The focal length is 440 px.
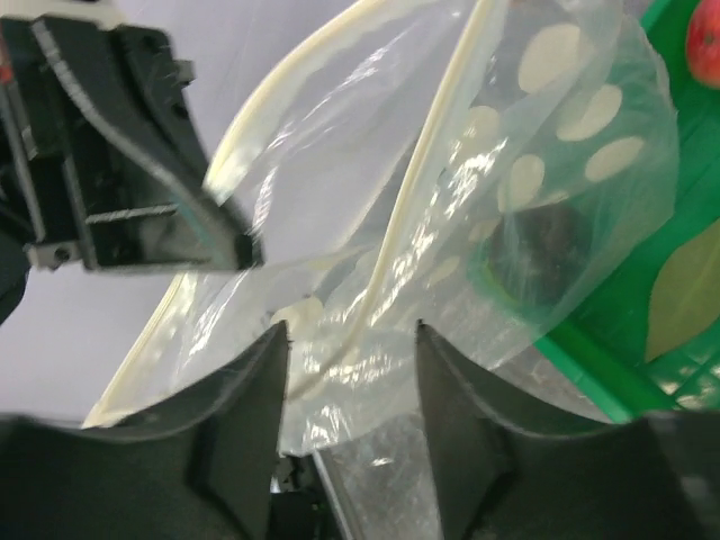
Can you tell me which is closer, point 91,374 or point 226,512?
point 226,512

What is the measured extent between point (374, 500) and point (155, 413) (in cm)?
41.6

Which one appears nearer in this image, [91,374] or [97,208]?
[97,208]

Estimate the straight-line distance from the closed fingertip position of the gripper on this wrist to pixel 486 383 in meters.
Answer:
0.064

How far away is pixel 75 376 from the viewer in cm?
63.7

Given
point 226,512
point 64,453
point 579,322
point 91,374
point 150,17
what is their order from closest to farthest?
point 64,453, point 226,512, point 579,322, point 150,17, point 91,374

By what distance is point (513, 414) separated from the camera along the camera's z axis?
0.073 meters

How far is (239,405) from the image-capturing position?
0.275 feet

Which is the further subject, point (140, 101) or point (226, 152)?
point (140, 101)

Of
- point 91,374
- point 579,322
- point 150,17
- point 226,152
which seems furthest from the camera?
point 91,374

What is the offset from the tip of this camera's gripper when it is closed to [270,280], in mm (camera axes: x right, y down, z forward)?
(-34, -17, 32)

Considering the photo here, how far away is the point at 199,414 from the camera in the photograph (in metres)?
0.075

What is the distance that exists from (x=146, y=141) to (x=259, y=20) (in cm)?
36.7

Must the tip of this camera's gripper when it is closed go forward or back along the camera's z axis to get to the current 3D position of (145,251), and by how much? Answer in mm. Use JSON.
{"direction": "forward", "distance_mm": 35}

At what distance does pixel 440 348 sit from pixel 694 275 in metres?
0.249

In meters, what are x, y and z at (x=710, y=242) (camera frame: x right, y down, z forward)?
(0.220, -0.018, 0.271)

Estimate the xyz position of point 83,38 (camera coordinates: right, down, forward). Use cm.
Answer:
(-10.6, -9.0, 16.8)

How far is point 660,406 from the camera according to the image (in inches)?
10.29

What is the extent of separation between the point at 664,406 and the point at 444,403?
9.42 inches

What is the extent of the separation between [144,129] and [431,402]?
0.142 m

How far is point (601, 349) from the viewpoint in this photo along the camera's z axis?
304 millimetres

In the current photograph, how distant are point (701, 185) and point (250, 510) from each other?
332mm

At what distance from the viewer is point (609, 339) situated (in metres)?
0.305

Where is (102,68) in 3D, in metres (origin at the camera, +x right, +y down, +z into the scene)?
(-0.099, -0.079, 0.169)

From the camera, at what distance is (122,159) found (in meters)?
0.180

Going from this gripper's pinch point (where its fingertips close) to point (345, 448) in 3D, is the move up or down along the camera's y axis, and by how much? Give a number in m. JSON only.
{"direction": "down", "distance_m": 0.175}

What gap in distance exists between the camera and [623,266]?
30.9 centimetres
